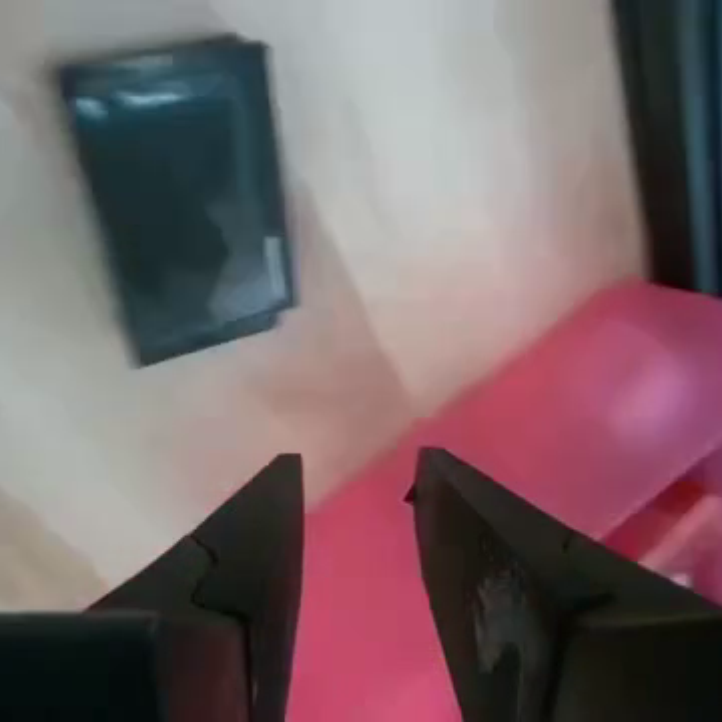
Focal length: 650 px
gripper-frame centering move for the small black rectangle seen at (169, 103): left 3.6 centimetres; up 6.1 centimetres
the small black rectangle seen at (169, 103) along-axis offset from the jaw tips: 3.6 centimetres
